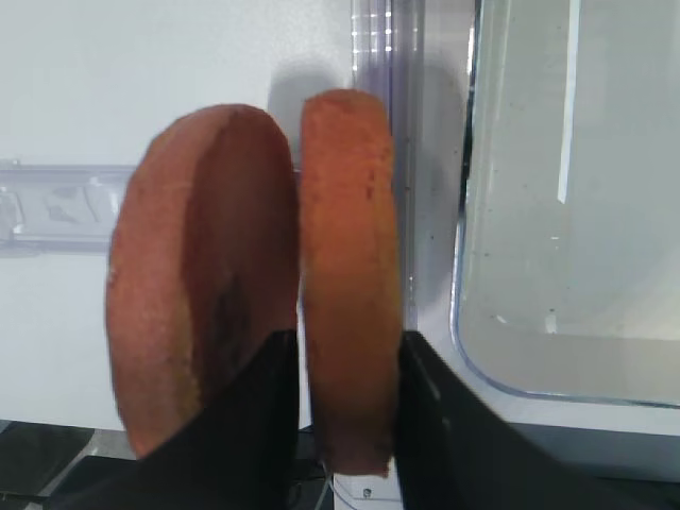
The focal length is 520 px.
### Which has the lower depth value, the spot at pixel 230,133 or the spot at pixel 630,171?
The spot at pixel 230,133 is in front.

